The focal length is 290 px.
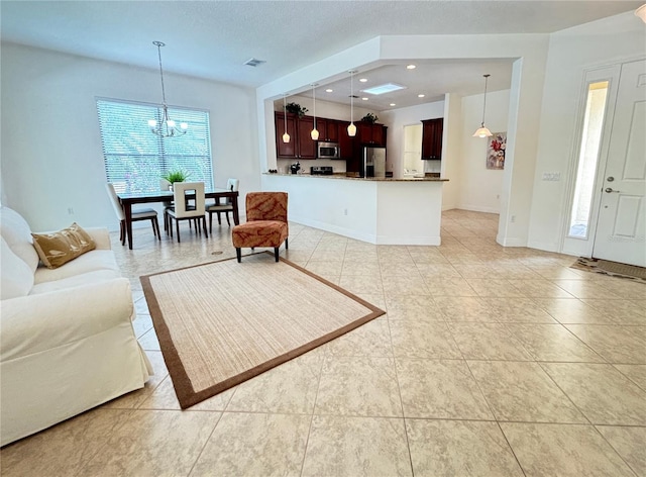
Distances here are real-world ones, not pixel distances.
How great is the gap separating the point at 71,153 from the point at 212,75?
287cm

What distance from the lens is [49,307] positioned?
1.33m

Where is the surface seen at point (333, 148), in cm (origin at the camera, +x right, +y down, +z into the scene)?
(29, -249, 812)

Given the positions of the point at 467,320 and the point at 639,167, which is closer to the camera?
the point at 467,320

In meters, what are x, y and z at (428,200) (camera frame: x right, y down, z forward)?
(1.61, -0.58, 4.49)

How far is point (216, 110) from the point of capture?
21.2 ft

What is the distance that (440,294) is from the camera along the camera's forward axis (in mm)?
2832

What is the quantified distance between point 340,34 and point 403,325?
3.86 m

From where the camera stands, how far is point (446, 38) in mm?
3922

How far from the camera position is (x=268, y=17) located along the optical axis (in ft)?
11.7

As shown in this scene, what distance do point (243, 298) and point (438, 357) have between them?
173cm

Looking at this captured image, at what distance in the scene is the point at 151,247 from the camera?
4.55 meters

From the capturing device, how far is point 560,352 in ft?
6.43

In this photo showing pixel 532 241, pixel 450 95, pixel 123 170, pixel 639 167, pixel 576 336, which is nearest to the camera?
pixel 576 336

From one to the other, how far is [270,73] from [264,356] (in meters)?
5.49

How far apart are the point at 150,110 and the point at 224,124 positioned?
4.73 ft

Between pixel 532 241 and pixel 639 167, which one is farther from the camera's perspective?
pixel 532 241

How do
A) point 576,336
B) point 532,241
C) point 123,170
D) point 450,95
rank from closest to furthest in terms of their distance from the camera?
point 576,336 < point 532,241 < point 123,170 < point 450,95

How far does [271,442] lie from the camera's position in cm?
135

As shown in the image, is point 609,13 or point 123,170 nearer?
point 609,13

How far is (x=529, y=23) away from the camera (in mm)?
3605

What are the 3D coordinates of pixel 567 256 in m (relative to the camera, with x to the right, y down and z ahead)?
(3.32, 0.24, 3.99)

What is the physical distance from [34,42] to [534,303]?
23.8ft
